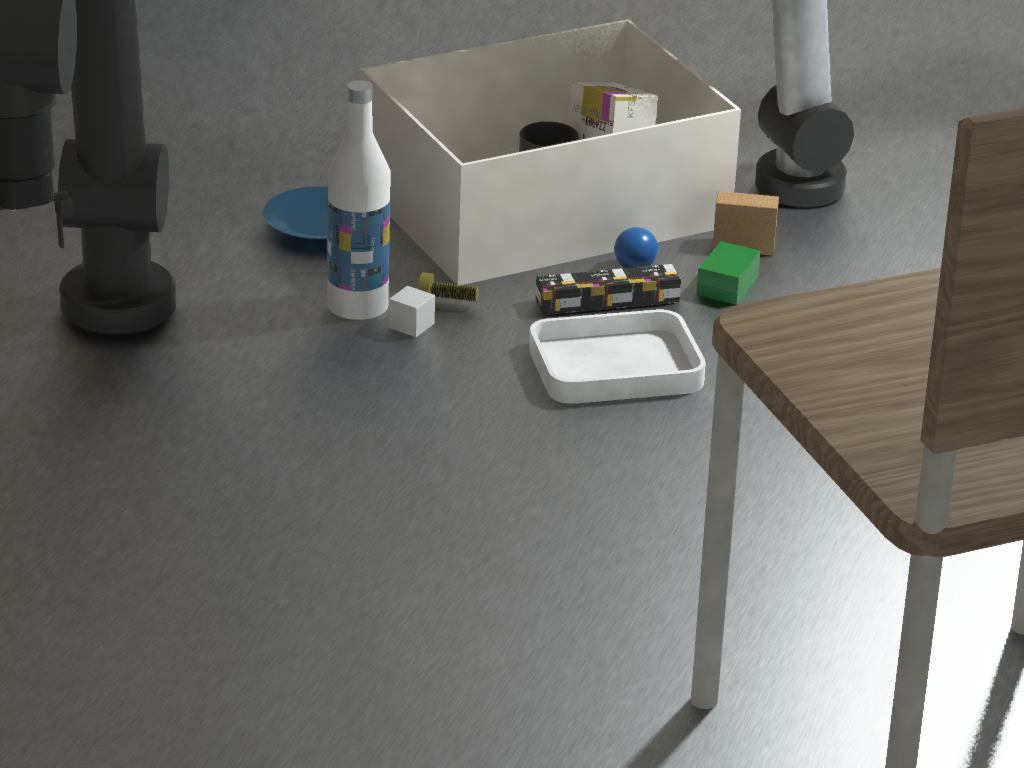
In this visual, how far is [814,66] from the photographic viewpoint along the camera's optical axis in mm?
4075

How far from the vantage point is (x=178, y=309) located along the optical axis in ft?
12.714

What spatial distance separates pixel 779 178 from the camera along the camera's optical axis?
4156mm

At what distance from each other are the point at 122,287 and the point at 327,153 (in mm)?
527

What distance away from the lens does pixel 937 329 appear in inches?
101.40

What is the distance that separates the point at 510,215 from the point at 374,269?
0.205m

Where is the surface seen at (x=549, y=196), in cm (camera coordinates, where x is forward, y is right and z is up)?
(394.8, 4.7, 23.6)

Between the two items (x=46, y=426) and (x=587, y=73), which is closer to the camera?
(x=46, y=426)

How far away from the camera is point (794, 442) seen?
12.003 ft

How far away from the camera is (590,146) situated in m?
3.940

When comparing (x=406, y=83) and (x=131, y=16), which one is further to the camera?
(x=406, y=83)

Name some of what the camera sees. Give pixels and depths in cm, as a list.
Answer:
- block [728,273]: 392.0 cm
- tray [616,356]: 380.8 cm

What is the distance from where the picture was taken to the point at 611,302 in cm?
390.7

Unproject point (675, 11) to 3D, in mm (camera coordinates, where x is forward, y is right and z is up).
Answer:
(4688, 245, 557)

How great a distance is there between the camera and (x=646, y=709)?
3.208 metres

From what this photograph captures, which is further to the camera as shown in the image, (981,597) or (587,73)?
(587,73)

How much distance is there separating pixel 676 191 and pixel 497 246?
259 millimetres

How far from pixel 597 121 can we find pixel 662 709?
1.109 metres
